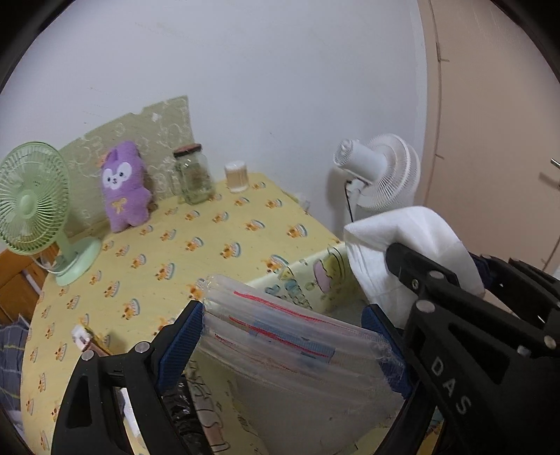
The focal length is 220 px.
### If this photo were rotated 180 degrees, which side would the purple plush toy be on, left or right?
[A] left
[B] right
[B] right

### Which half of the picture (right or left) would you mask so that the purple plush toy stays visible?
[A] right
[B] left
[A] right

